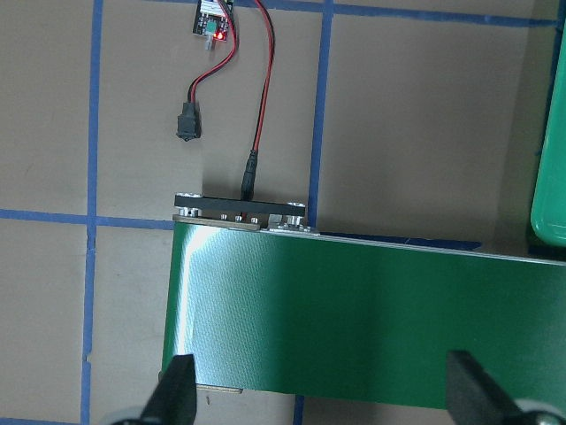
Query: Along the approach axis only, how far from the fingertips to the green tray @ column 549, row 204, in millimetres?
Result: ~282 millimetres
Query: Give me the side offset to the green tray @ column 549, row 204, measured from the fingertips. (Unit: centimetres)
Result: 26.6 centimetres right
